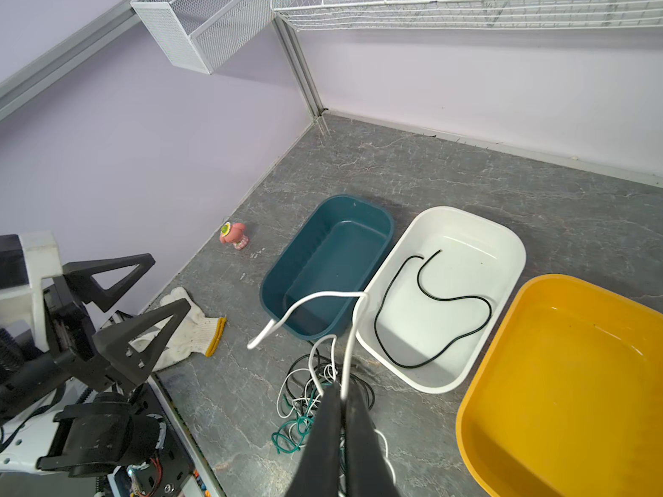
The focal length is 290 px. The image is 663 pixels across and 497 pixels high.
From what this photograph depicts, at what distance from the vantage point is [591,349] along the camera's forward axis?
0.348 metres

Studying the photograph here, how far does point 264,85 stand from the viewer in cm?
73.6

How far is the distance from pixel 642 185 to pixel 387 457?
0.535 metres

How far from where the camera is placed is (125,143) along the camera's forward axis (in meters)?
0.570

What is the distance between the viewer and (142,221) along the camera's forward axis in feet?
2.117

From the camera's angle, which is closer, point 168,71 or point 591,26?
point 591,26

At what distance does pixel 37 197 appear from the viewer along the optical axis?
1.679 ft

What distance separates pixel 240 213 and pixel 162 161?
0.195 m

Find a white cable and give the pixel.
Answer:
(325,294)

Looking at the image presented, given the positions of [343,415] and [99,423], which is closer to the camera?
[343,415]

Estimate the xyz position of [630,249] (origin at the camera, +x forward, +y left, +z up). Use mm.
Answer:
(386, -419, -2)

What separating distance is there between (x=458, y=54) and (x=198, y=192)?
0.629m

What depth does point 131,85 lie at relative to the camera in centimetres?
54.2

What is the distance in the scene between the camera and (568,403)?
1.091 feet

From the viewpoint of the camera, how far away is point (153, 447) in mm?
471

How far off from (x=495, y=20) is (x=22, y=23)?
663mm

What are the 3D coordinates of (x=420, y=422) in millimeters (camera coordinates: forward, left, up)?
(378, -118, -214)

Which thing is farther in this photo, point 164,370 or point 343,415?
point 164,370
